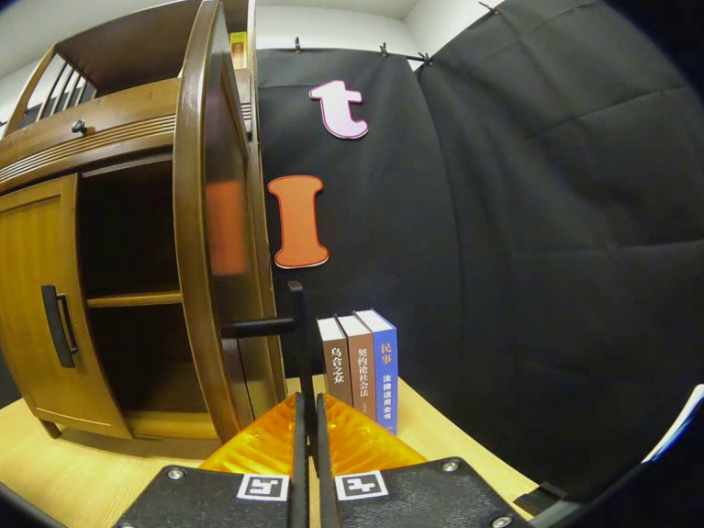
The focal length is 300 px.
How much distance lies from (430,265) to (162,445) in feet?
3.151

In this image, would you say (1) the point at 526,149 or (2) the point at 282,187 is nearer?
(1) the point at 526,149

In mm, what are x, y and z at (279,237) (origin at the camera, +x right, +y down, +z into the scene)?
(-227, -95, 900)

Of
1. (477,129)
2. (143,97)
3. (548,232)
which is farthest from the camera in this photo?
(477,129)

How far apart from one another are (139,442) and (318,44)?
1703mm

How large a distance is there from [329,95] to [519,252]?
88.1 centimetres

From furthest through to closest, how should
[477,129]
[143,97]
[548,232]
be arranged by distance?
[477,129], [548,232], [143,97]

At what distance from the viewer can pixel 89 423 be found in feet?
0.932

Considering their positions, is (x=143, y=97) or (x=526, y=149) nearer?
(x=143, y=97)

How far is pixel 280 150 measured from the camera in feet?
2.933

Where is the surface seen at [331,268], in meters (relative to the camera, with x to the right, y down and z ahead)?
(-0.063, 0.017, 0.932)

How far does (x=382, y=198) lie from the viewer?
3.135 feet

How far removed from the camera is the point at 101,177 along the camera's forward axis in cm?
30.8

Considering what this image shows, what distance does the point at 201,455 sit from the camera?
1.298 feet

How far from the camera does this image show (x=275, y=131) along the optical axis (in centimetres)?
88.8

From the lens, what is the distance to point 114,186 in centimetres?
36.7

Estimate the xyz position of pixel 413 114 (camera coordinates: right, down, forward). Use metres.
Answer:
(0.262, -0.642, 0.983)

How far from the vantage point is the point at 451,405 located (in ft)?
3.242

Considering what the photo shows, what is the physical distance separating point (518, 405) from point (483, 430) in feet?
0.666

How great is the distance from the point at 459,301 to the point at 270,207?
739 millimetres

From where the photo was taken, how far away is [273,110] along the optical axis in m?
0.884

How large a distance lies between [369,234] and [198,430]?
2.561ft

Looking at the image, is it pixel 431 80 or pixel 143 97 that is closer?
pixel 143 97
